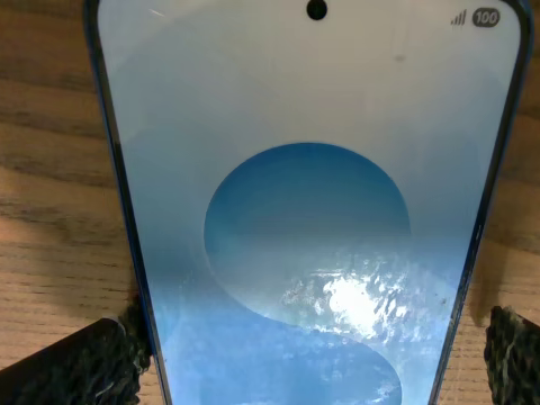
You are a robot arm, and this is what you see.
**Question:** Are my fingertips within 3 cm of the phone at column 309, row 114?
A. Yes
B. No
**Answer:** B. No

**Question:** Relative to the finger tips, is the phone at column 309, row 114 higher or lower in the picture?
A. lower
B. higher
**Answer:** B. higher

